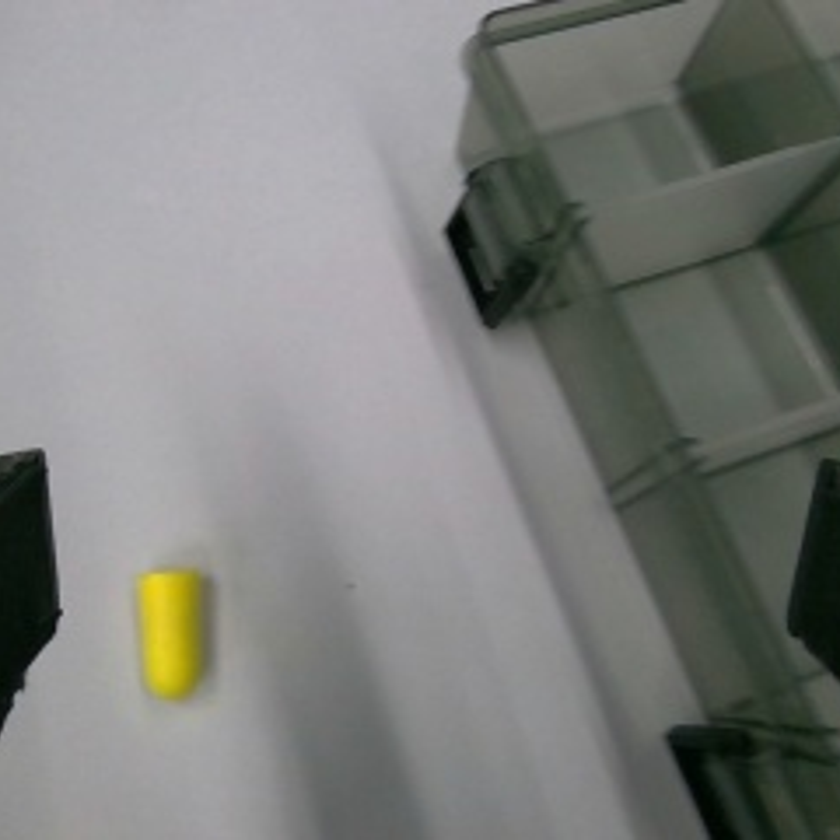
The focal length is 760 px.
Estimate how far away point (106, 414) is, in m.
0.17
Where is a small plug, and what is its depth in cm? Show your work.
Pixel: (169, 635)
Endpoints: (169, 572), (169, 698)
Apparent span = 698 − 572 = 126 px
Physical span ≈ 2.4 cm
Depth = focal length × physical span ÷ apparent span = 760 × 2.4 ÷ 126 = 14.5 cm
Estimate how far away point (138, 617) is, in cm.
16.0
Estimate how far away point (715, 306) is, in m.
0.18
